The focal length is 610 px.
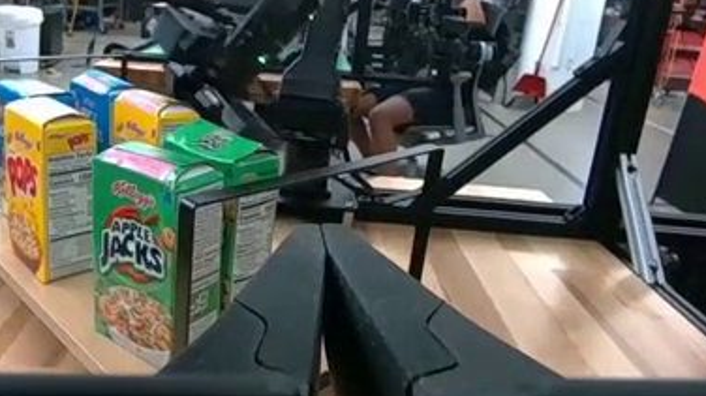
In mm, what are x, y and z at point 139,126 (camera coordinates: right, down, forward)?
(-170, -56, 464)

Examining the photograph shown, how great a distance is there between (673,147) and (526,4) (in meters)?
1.851

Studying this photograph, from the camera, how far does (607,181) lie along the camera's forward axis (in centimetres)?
76.9

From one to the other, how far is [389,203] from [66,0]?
188.67 inches

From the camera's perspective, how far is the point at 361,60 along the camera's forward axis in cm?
199.6

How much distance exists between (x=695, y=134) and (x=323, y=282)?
13.227 ft

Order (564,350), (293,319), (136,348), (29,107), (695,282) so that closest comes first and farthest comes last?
1. (293,319)
2. (136,348)
3. (29,107)
4. (564,350)
5. (695,282)

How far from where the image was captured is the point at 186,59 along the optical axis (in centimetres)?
49.6

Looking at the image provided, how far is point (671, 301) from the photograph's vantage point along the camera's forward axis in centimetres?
66.5

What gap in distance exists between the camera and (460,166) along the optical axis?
0.761 meters

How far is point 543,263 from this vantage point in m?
0.715

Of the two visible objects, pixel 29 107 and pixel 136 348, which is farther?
pixel 29 107

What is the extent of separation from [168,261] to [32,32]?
4969mm

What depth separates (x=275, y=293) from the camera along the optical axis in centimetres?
7.7

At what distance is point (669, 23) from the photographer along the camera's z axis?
72.0 centimetres

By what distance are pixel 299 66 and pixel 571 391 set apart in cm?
67.1

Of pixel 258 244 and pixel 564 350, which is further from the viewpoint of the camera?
pixel 564 350

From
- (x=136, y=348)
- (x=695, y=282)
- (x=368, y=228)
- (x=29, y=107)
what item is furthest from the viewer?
(x=695, y=282)

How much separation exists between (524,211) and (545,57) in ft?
15.336

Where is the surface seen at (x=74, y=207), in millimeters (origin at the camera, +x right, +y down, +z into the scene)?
(-205, 8, 427)

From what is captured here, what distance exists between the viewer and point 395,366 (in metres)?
0.066

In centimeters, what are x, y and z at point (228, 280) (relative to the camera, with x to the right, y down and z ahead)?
(-8.0, 5.2, 38.5)

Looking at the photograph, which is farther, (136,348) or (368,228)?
(368,228)
